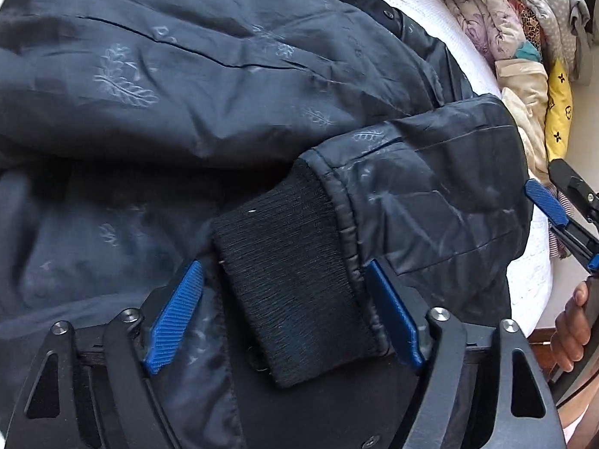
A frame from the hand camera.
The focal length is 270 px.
Range to the knit cuff near 279,245 (centimetres)? Return JSON.

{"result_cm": 11.6}

Range to the black jacket near 176,97 (centimetres)? Return JSON.

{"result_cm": 10.0}

Not the length, the width: how wide is the knit cuff near 279,245 (centimetres)? Return JSON.

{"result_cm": 5.1}

